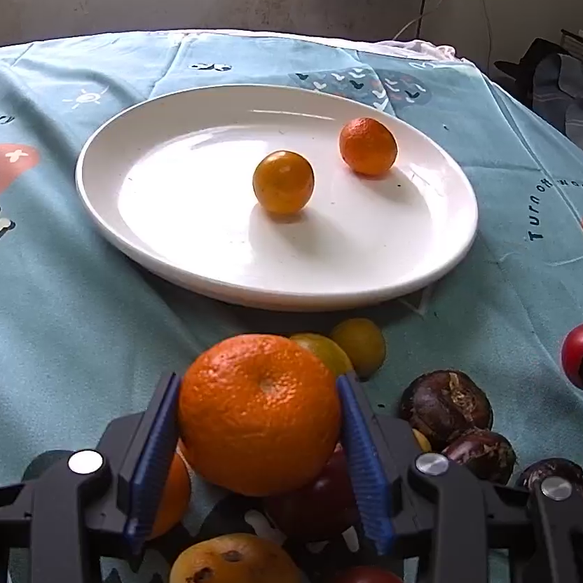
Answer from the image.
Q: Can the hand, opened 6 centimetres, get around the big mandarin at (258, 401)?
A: Yes
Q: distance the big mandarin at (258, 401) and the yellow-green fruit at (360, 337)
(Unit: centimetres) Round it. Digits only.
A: 9
